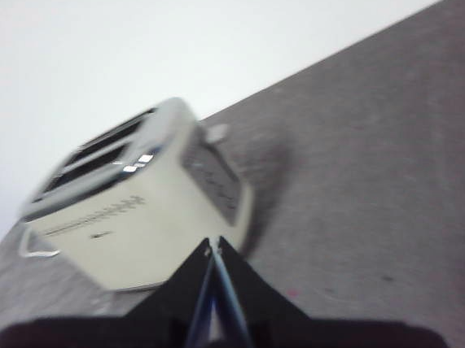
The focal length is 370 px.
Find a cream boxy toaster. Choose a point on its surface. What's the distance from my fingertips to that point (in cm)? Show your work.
Where the fingertips would meet: at (217, 263), depth ≈ 12.3 cm
Cream boxy toaster: at (134, 199), depth ≈ 37.1 cm
Ahead = object depth - fingertip depth = 37.1 - 12.3 = 24.8 cm
Right of the fingertips ≈ -8.1 cm
Down from the fingertips ≈ -0.6 cm
Total distance = √(ahead² + right² + down²) = √(24.8² + (-8.1)² + (-0.6)²) = 26.1 cm
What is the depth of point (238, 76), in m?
0.793
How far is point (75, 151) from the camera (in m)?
0.519
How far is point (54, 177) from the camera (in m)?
0.483
